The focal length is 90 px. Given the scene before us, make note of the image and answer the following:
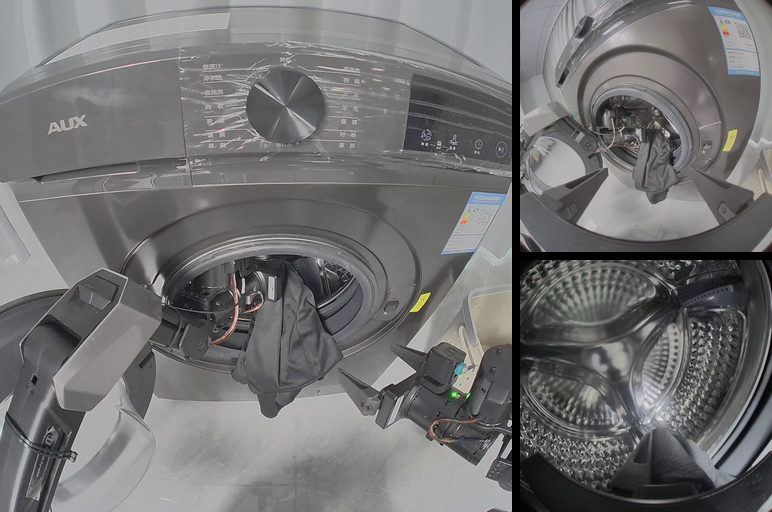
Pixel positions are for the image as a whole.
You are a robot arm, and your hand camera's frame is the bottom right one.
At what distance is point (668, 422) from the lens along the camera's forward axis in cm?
27.9

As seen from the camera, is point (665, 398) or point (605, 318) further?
point (665, 398)

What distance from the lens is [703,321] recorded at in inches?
6.49

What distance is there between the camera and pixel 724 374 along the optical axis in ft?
0.566

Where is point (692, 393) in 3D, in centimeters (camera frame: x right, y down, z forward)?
(15.5, 2.4, 26.1)

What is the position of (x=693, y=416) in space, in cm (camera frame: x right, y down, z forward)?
(15.0, 9.7, 23.6)

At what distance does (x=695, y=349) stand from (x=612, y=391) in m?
0.274

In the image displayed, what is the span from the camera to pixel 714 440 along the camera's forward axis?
11.0 cm

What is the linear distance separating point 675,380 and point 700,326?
211 mm

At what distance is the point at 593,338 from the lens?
0.127 meters

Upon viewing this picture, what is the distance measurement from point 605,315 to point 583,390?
0.507 ft

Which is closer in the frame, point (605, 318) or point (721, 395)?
point (605, 318)

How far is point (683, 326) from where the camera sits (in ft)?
0.730

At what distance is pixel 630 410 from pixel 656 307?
0.278 m

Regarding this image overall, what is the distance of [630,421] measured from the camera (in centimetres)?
27.9

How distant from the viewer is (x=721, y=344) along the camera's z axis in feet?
0.515

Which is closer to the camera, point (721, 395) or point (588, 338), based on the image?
point (588, 338)
